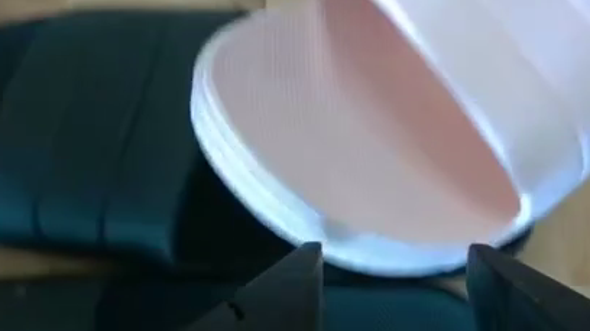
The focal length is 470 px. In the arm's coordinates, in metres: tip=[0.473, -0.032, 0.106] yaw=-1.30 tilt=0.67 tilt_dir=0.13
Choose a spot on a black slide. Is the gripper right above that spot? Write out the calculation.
Black slide: pixel (46, 133)
Where the gripper would land: (385, 271)
Gap right in the image ≈ -0.100 m
Gap up in the image ≈ 0.041 m
Image right, in the arm's axes = (cos(yaw), sin(yaw)) = (cos(-1.30), sin(-1.30)) = (0.267, -0.964)
Image up, in the arm's axes = (-sin(yaw), cos(yaw)) = (0.964, 0.267)
Move = gap right * image right + gap up * image up = -0.100 * (0.267, -0.964) + 0.041 * (0.964, 0.267) = (0.013, 0.107) m
Target = tip + move = (0.473, -0.032) + (0.013, 0.107) = (0.486, 0.075) m
Distance to move = sqrt(0.013^2 + 0.107^2) = 0.108 m
Lined up (within 0.02 m)? 0.108 >= 0.02, so no
